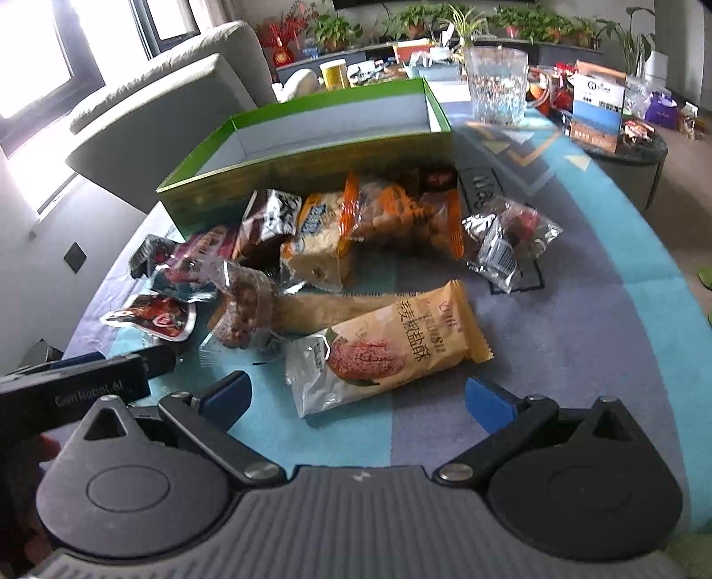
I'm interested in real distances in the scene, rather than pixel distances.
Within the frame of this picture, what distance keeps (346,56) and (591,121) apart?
6.582 feet

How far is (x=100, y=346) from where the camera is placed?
242 millimetres

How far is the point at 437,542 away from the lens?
0.125ft

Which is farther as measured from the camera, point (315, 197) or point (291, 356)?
point (315, 197)

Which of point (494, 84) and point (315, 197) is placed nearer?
point (315, 197)

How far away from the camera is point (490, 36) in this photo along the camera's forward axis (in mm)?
1766

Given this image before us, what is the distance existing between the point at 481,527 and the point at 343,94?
1.488ft

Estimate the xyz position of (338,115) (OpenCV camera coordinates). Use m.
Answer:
(-0.028, -0.244, 0.399)

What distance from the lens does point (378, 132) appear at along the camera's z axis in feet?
1.320

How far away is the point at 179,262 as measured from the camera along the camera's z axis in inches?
9.37

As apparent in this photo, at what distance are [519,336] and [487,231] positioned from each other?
0.236 feet

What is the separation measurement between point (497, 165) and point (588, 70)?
2.175 ft

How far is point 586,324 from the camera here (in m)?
0.168

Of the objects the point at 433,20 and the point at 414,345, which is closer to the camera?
the point at 414,345

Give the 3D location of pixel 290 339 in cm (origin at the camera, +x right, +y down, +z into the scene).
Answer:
(-4.3, 2.7, 20.2)

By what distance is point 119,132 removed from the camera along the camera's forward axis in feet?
1.856

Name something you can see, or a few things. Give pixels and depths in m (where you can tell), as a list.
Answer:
- tan biscuit packet (387, 348): 0.171 m
- blue-and-white carton (596, 112): 0.585 m
- glass tumbler (496, 85)

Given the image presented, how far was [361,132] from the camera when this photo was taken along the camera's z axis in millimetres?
413
